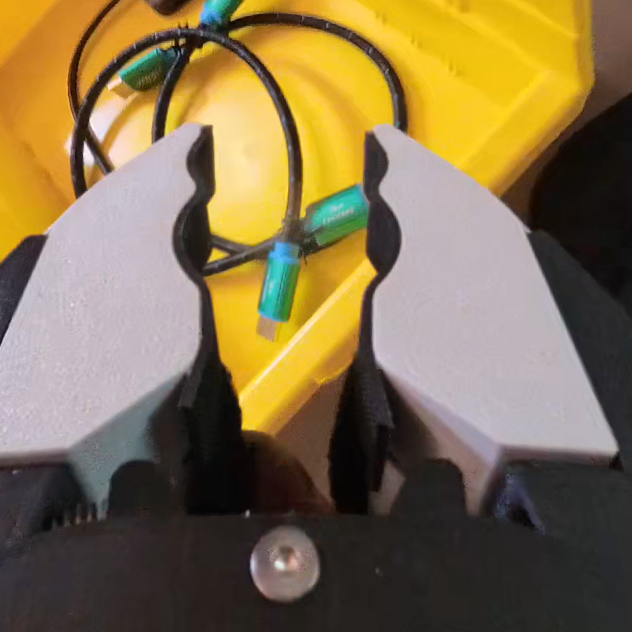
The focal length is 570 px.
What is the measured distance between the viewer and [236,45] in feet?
0.80

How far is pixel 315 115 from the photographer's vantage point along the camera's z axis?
261mm

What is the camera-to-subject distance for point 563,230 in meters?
0.21

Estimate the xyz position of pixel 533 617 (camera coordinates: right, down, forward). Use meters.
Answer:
(0.017, 0.023, 0.055)

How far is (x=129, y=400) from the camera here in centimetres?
7.1

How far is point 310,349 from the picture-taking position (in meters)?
0.21

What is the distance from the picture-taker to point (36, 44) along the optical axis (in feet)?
1.03

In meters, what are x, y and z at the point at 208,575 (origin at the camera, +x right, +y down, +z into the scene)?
(-0.010, 0.021, 0.056)

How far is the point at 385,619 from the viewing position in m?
0.05

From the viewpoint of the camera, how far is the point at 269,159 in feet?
0.88

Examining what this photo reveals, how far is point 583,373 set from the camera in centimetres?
7.6
